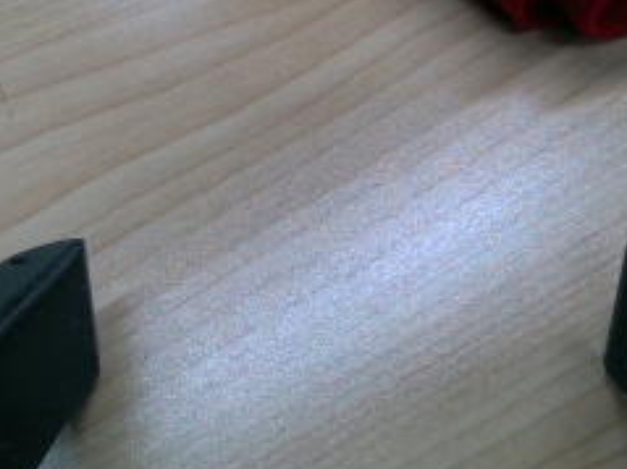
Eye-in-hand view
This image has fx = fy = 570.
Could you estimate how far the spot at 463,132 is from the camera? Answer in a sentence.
I'd estimate 121 millimeters.
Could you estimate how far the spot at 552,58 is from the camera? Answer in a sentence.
I'd estimate 132 millimeters.
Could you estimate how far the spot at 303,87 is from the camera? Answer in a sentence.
I'd estimate 126 millimeters.
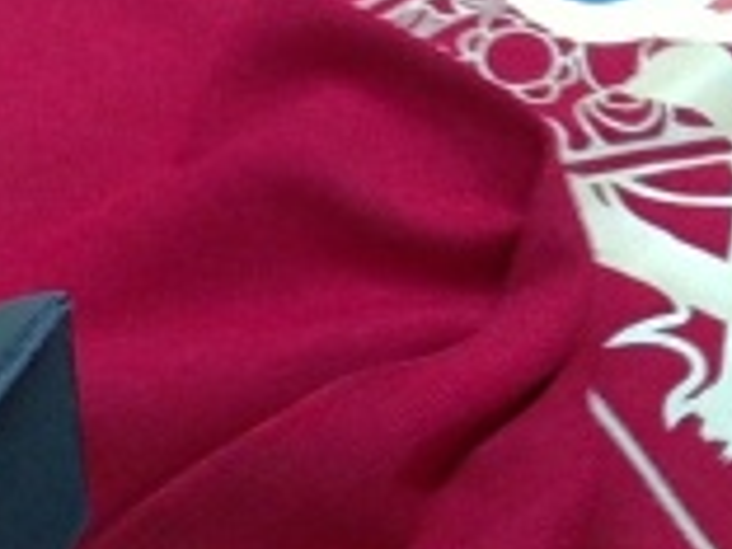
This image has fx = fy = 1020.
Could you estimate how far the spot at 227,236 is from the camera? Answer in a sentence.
I'd estimate 155 millimeters.
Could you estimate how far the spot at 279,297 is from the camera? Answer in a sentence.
I'd estimate 150 millimeters.
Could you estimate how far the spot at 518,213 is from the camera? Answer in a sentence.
I'd estimate 157 millimeters.
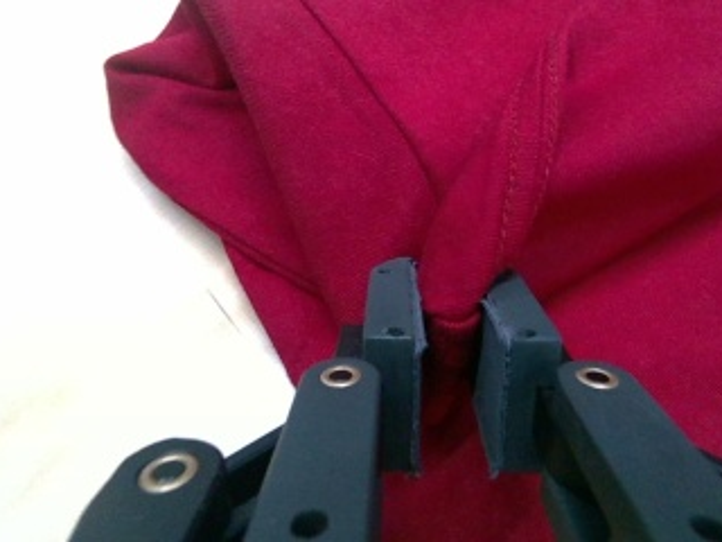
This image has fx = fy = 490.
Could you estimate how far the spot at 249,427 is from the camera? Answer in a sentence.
I'd estimate 141 millimeters.
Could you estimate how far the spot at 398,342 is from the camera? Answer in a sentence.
I'd estimate 74 millimeters.
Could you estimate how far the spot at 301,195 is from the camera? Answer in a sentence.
I'd estimate 126 millimeters.
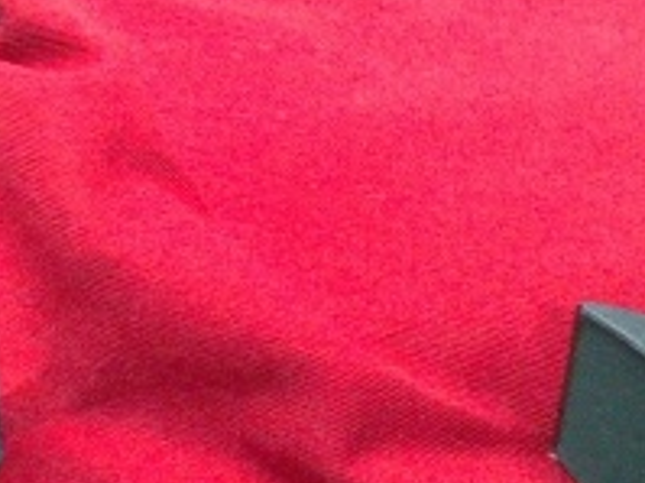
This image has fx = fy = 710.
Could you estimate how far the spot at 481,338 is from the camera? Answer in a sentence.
I'd estimate 103 millimeters.
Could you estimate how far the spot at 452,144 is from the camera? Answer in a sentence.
I'd estimate 138 millimeters.
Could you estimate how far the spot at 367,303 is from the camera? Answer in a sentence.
I'd estimate 107 millimeters.
